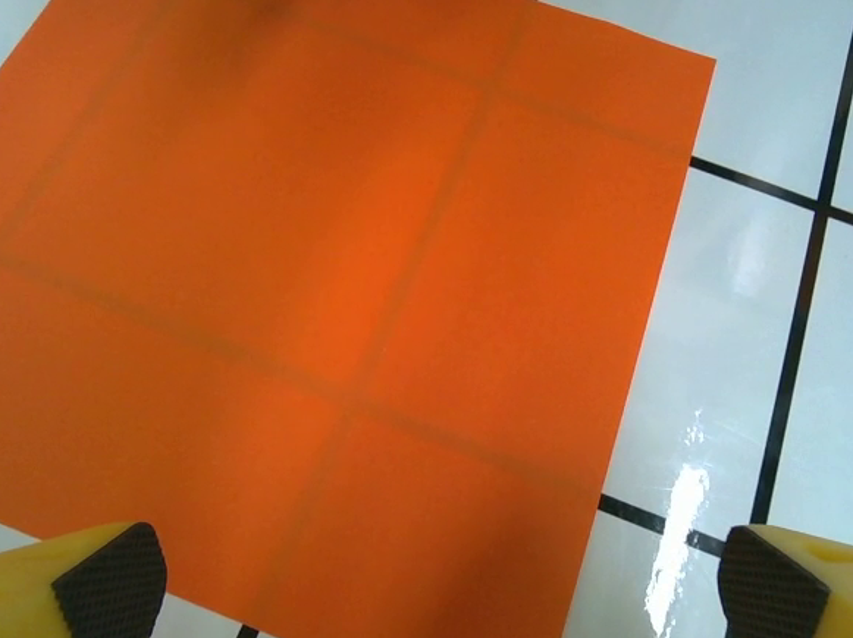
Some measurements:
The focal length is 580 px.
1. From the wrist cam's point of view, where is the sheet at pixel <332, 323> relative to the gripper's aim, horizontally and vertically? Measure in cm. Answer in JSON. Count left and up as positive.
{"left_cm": 2.7, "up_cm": 1.1}
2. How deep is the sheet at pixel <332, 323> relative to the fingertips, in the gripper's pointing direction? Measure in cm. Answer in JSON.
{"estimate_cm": 6.4}
